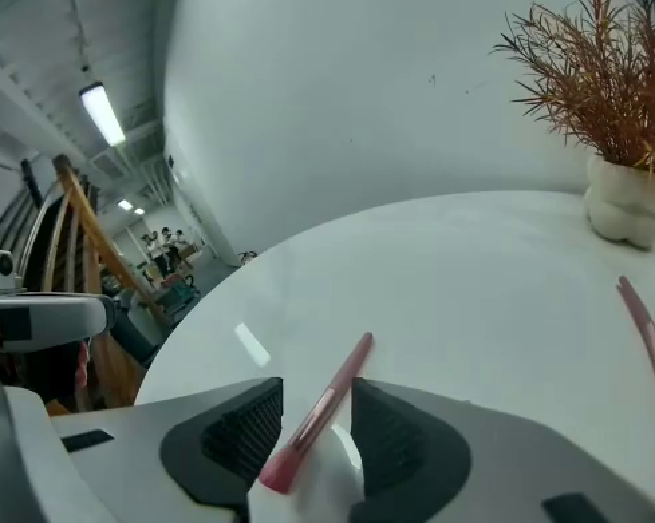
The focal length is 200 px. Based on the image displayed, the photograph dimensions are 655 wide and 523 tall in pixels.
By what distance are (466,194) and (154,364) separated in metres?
0.569

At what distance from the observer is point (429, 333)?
0.434ft

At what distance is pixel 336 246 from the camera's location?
1.043ft

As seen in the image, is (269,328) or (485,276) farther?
(269,328)

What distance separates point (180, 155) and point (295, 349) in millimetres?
2779

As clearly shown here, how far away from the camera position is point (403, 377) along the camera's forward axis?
0.364ft

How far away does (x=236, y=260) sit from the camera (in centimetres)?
271.3

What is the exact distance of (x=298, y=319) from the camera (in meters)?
0.197

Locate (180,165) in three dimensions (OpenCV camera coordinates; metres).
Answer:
(-1.851, -1.279, 2.133)

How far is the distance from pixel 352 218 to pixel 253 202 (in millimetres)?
940

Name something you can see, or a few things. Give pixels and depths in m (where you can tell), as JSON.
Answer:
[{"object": "white pot", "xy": [623, 209]}, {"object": "pen", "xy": [320, 409], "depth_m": 0.107}]

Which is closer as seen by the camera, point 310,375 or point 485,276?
point 310,375

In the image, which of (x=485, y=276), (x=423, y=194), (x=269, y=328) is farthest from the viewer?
(x=423, y=194)

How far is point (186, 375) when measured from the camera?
0.169m

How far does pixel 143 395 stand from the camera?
0.502 ft

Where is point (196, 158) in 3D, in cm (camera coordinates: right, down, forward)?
(-116.3, -96.0, 154.7)

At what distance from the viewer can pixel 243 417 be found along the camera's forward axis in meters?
0.067

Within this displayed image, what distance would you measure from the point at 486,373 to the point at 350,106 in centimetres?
56.8
